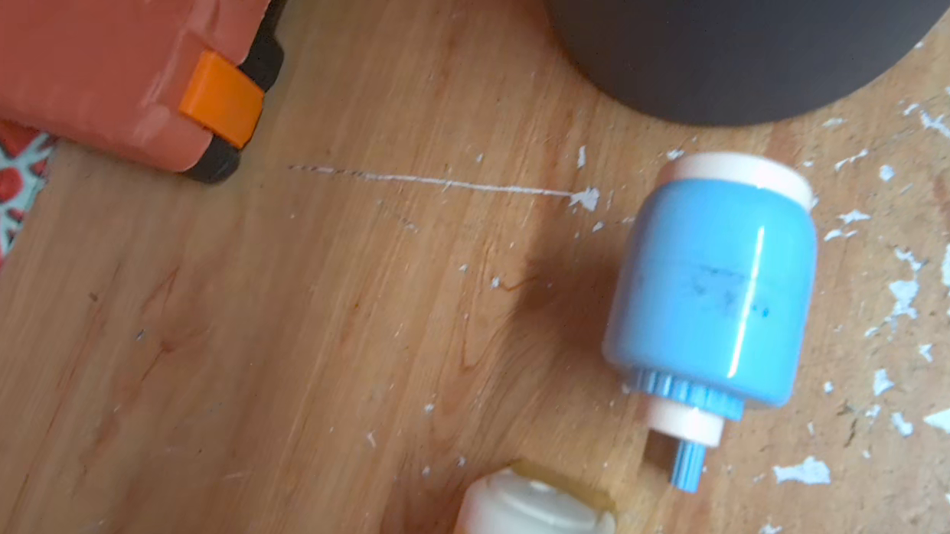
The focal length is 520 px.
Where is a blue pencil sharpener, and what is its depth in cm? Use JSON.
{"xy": [706, 327], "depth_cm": 14.1}
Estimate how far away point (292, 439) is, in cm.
26.1
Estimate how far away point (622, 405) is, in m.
0.223
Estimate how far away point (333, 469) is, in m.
0.252
